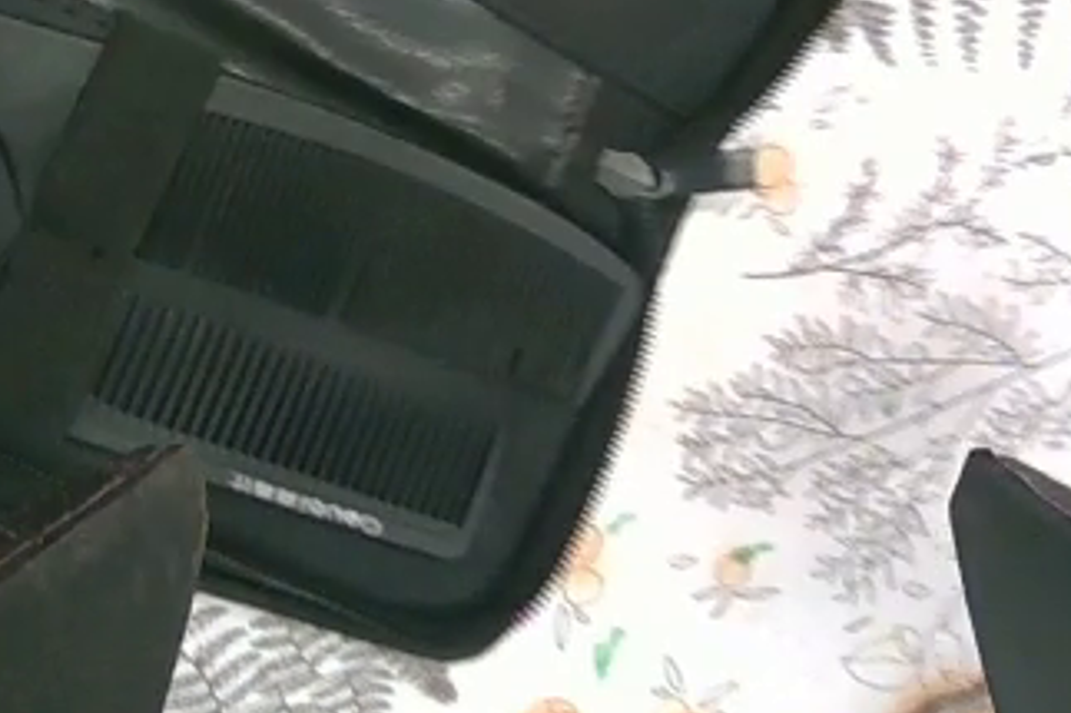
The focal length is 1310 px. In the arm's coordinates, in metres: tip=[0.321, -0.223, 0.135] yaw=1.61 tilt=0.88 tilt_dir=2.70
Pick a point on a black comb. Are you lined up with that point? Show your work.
Black comb: at (286, 363)
Spot straight below the gripper: (309, 357)
Gap right in the image ≈ -0.005 m
Gap up in the image ≈ -0.001 m
Image right, in the arm's axes = (cos(yaw), sin(yaw)) = (cos(1.61), sin(1.61)) = (-0.039, 0.999)
Image up, in the arm's axes = (-sin(yaw), cos(yaw)) = (-0.999, -0.039)
Move = gap right · image right + gap up · image up = -0.005 · (-0.039, 0.999) + (-0.001) · (-0.999, -0.039) = (0.001, -0.005) m
Target = tip + move = (0.321, -0.223) + (0.001, -0.005) = (0.322, -0.228) m
Distance to move = √(0.001² + (-0.005)²) = 0.005 m
Lined up (within 0.02 m)? 0.005 < 0.02, so yes
